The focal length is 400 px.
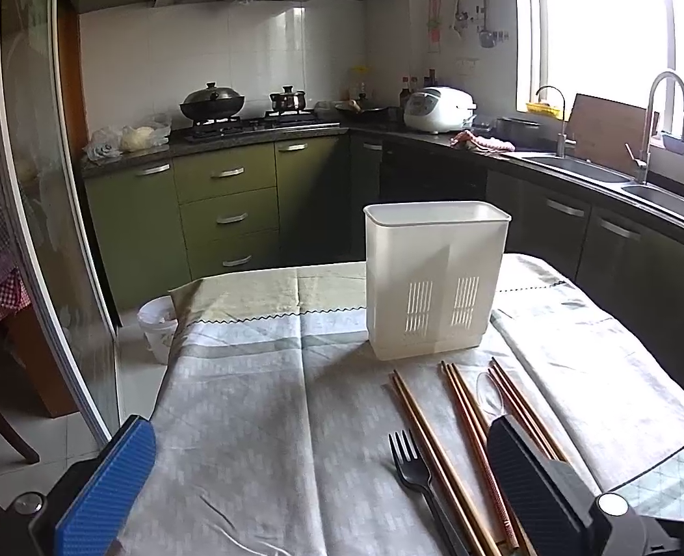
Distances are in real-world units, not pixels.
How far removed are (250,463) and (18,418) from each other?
1.538m

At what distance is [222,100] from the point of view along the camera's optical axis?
1717 millimetres

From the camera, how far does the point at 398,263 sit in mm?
376

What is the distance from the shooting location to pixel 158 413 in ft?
1.155

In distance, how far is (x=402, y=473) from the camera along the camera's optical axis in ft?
0.970

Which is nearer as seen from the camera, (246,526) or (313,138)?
(246,526)

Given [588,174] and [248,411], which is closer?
[248,411]

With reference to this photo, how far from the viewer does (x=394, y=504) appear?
0.272 meters

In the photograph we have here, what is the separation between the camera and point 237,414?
36.1cm

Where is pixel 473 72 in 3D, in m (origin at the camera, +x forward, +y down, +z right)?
(1.783, -1.057, 0.676)

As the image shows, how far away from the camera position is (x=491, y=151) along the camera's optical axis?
1278 mm

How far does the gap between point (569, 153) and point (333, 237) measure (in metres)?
1.273

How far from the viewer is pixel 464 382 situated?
0.394 m

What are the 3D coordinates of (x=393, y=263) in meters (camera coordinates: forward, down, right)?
(0.375, -0.014, 0.049)

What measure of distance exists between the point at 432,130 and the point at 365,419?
61.59 inches

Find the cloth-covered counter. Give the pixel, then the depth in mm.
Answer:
[257,468], 304 mm

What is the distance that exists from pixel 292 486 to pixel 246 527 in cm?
5.3

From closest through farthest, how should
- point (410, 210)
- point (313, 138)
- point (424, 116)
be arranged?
point (410, 210) → point (424, 116) → point (313, 138)
